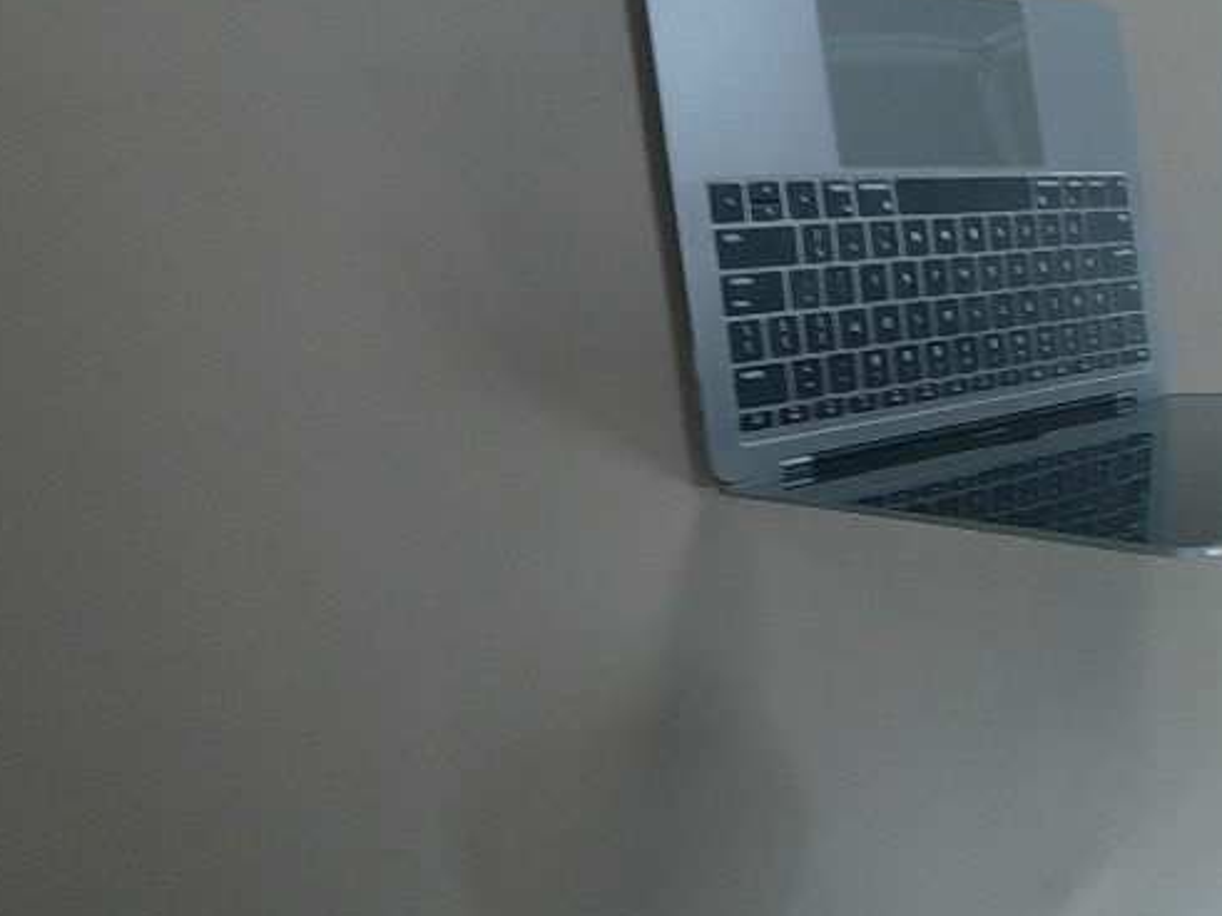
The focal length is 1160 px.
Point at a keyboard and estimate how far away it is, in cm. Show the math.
Pixel: (882, 297)
Endpoints: (915, 180), (945, 399)
Size in pixels = sqrt((945 - 915)**2 + (399 - 180)**2) = 221 px
Real size ~ 10.0 cm
Depth = focal length * real size / size in pixels = 1160 * 10.0 / 221 = 52.5 cm
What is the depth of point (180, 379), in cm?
34.2
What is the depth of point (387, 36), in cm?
38.8
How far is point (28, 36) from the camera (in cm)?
32.5
